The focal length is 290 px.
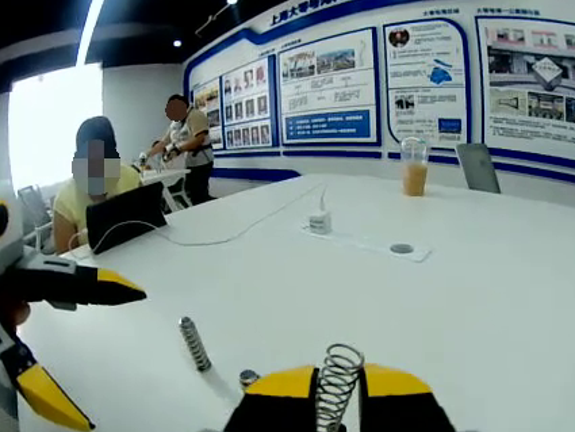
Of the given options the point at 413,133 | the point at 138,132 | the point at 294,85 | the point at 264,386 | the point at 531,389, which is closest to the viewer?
the point at 264,386

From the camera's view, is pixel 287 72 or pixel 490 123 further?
pixel 287 72

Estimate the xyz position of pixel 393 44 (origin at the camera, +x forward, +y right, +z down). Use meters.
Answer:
(1.877, 0.775, -1.406)

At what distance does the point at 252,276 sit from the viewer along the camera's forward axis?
1.358 ft

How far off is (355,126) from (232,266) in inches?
87.36

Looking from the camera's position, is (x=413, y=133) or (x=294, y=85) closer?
(x=413, y=133)

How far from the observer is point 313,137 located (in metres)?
2.761

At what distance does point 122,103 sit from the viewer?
3828 mm

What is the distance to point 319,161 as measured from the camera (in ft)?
9.170

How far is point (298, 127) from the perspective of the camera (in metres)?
2.863

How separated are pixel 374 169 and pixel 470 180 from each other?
1.510 meters

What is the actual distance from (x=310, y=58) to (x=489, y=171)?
2.095 meters

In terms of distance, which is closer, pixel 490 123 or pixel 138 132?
pixel 490 123

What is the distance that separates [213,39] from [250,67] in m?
1.132

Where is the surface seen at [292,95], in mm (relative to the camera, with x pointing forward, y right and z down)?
(2782, 18, -1249)

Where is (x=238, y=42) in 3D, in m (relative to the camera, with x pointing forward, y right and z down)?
(3.161, -0.722, -2.216)

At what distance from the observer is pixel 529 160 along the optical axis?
1393 millimetres

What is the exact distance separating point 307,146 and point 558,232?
8.426 ft

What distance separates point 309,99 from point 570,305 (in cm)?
275.3

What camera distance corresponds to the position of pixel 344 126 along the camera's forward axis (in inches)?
96.89

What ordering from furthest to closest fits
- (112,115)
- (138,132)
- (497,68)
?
(138,132), (112,115), (497,68)

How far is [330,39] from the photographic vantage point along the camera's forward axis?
227.0 cm

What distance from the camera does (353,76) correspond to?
223.0 centimetres
